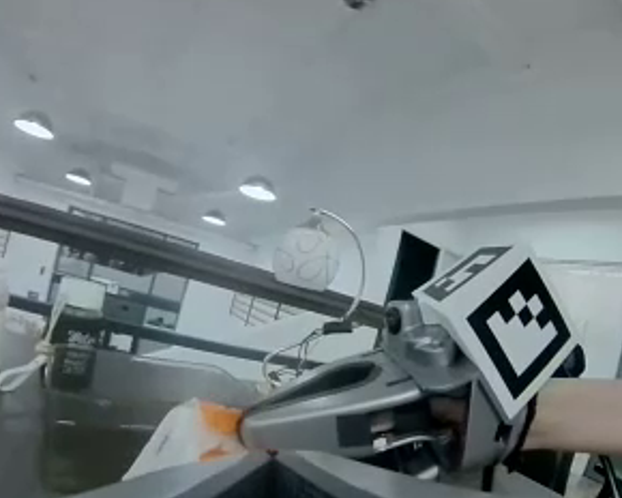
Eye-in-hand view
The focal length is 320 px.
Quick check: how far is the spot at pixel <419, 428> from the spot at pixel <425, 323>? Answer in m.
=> About 0.064 m.
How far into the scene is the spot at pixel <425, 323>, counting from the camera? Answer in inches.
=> About 7.6 in.
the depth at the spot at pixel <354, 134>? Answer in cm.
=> About 424.5 cm.
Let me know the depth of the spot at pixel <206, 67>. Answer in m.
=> About 3.438 m.
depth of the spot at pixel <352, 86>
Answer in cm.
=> About 351.4 cm.
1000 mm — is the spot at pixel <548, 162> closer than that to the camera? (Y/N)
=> N.
